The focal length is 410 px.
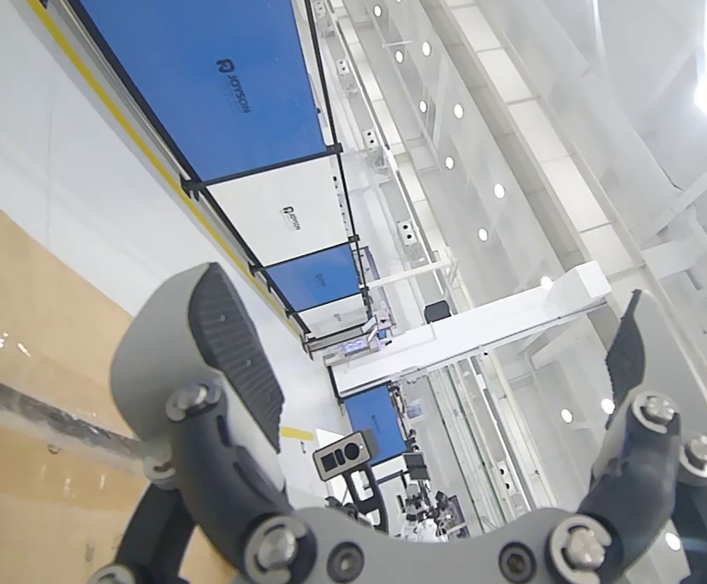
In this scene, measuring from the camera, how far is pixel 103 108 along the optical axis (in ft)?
7.34

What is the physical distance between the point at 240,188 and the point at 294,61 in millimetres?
1143

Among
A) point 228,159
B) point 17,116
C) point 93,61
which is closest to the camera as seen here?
point 17,116

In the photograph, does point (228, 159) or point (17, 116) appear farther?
point (228, 159)

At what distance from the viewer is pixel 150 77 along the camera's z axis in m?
2.33

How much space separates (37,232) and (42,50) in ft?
2.82

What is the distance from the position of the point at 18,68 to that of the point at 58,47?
0.39 metres

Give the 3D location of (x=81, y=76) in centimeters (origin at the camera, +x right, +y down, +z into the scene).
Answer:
(-128.9, -102.2, 209.3)

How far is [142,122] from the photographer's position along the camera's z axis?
2602mm

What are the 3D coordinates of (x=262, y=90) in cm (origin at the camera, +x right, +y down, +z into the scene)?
(-55.0, -121.9, 253.7)

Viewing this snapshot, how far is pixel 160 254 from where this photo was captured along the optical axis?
96.60 inches

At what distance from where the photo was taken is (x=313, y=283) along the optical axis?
4.96 m

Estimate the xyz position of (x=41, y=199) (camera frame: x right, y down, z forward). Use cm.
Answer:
(-111.4, -33.2, 163.3)

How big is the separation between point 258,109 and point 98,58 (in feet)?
2.71

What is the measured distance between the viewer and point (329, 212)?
3822 mm

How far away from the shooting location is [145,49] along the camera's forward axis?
2.18 metres

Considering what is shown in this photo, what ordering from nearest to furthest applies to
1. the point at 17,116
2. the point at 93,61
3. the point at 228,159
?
1. the point at 17,116
2. the point at 93,61
3. the point at 228,159

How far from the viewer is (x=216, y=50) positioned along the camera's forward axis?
225.9 cm

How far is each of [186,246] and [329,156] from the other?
1.20m

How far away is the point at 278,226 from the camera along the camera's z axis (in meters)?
3.80

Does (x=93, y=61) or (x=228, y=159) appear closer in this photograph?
(x=93, y=61)

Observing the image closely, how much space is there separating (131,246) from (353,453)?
2065 mm
